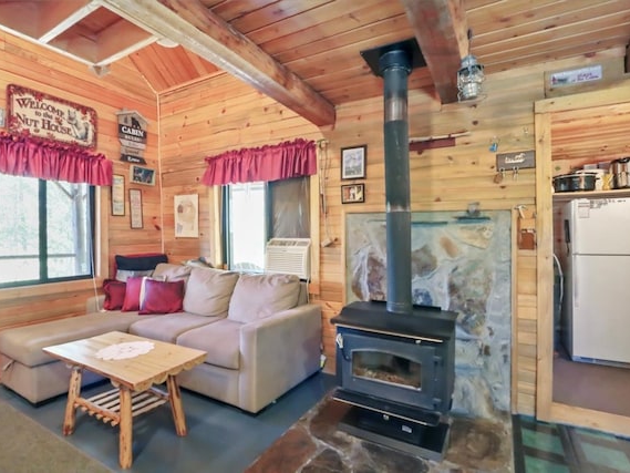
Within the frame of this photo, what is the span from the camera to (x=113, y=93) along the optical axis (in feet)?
12.3

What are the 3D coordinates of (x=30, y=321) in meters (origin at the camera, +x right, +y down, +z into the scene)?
(-2.61, 0.78, 3.09)

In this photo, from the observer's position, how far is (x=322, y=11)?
5.59ft

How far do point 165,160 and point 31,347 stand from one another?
8.23 feet

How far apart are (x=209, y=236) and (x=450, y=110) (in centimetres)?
277

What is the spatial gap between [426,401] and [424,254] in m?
1.10

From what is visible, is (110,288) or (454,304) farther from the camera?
(110,288)

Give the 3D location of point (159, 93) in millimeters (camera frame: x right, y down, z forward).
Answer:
(-1943, -1792, 4212)

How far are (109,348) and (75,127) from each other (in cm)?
242

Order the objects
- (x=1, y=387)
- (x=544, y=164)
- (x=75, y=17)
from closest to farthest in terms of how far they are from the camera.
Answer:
(x=75, y=17), (x=544, y=164), (x=1, y=387)

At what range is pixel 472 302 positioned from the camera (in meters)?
2.43

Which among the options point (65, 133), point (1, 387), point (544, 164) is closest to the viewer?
point (544, 164)

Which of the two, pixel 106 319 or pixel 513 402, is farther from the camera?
pixel 106 319

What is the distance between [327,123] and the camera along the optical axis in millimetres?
2941

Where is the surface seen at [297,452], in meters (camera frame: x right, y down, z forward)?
(-0.10, 1.18, 1.83)

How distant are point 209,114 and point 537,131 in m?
3.20

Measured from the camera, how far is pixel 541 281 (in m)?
2.24

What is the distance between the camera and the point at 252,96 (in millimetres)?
3494

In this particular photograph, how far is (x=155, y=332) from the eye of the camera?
9.09 ft

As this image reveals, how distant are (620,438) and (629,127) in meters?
2.47

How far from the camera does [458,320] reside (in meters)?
2.47

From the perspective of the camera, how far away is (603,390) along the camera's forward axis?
8.55 feet

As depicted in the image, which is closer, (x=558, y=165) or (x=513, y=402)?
(x=513, y=402)
